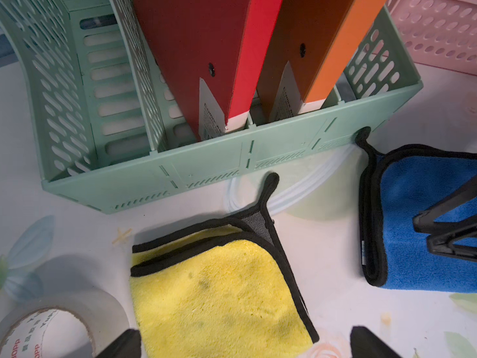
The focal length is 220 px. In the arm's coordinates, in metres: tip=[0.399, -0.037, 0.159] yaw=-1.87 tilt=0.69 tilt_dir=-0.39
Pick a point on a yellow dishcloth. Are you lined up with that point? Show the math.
Yellow dishcloth: pixel (216, 302)
Spot straight below the gripper: (238, 285)
Gap right in the image ~ -0.021 m
Gap up in the image ~ -0.015 m
Image right, in the arm's axes = (cos(yaw), sin(yaw)) = (cos(-1.87), sin(-1.87)) = (-0.295, -0.956)
Image up, in the arm's axes = (-sin(yaw), cos(yaw)) = (0.956, -0.295)
Move = gap right * image right + gap up * image up = -0.021 * (-0.295, -0.956) + (-0.015) * (0.956, -0.295) = (-0.008, 0.025) m
New position = tip + move = (0.399, -0.037) + (-0.008, 0.025) = (0.391, -0.012) m
Distance to move = sqrt((-0.008)**2 + 0.025**2) = 0.026 m
Lined up (within 0.02 m)? 0.026 >= 0.02, so no
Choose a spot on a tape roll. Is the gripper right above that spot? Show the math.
Tape roll: pixel (6, 339)
Spot straight below the gripper: (238, 285)
Gap right in the image ~ -0.189 m
Gap up in the image ~ -0.034 m
Image right, in the arm's axes = (cos(yaw), sin(yaw)) = (cos(-1.87), sin(-1.87)) = (-0.295, -0.956)
Image up, in the arm's axes = (-sin(yaw), cos(yaw)) = (0.956, -0.295)
Move = gap right * image right + gap up * image up = -0.189 * (-0.295, -0.956) + (-0.034) * (0.956, -0.295) = (0.023, 0.191) m
New position = tip + move = (0.399, -0.037) + (0.023, 0.191) = (0.422, 0.154) m
Distance to move = sqrt(0.023**2 + 0.191**2) = 0.192 m
Lined up (within 0.02 m)? 0.192 >= 0.02, so no
